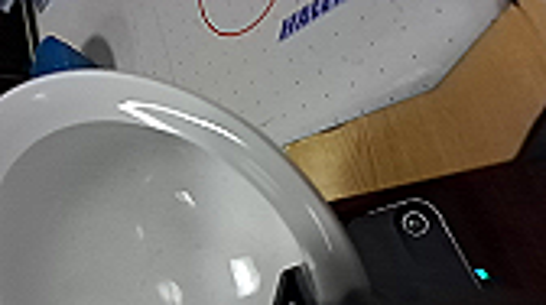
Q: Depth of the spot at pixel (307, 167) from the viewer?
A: ~10.6 in
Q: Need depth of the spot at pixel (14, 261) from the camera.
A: ~5.7 in
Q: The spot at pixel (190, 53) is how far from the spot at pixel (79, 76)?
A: ~10.8 in
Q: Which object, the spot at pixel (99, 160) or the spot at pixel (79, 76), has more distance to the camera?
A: the spot at pixel (99, 160)
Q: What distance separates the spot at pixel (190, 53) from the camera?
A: ~14.5 in
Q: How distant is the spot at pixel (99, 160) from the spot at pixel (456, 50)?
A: ~9.3 in
